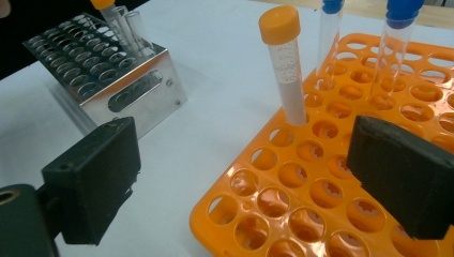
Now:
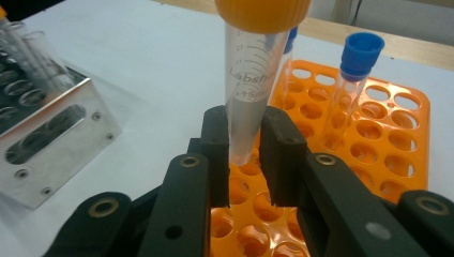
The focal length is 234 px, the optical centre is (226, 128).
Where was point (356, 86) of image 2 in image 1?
[401, 32]
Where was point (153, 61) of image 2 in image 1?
[216, 45]
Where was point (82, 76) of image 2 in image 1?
[162, 48]
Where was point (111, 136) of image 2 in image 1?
[179, 102]
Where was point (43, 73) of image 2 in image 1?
[135, 46]
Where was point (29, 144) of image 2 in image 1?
[121, 100]
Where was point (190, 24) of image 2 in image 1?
[251, 12]
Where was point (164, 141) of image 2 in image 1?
[222, 109]
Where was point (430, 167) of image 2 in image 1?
out of view
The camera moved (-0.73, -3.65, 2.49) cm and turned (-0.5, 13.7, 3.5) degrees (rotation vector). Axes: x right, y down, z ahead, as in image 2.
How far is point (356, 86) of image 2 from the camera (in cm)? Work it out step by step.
Match in image 1: (401, 32)
Lens distortion: small
With the camera's turn undone = (401, 32) rotated by (0.5, -13.7, -3.5) degrees = (321, 34)
Shift in y = 34 - 86 = -52 px
Pixels from centre = 34 - 128 = -94 px
Depth = (focal length × move down - pixels from centre × move ahead) / shift = (234 × (-3.65) - (-94) × 2.49) / (-52) = (-854.1 - (-234.06)) / (-52) = -620.04 / (-52) = 11.9 cm
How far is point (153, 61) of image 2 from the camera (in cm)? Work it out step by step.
Match in image 1: (216, 45)
Lens distortion: small
With the camera's turn undone = (216, 45) rotated by (0.5, -13.7, -3.5) degrees = (153, 42)
Shift in y = 42 - 61 = -19 px
Pixels from centre = 42 - 128 = -86 px
Depth = (focal length × move down - pixels from centre × move ahead) / shift = (234 × (-3.65) - (-86) × 2.49) / (-19) = (-854.1 - (-214.14)) / (-19) = -639.96 / (-19) = 33.7 cm
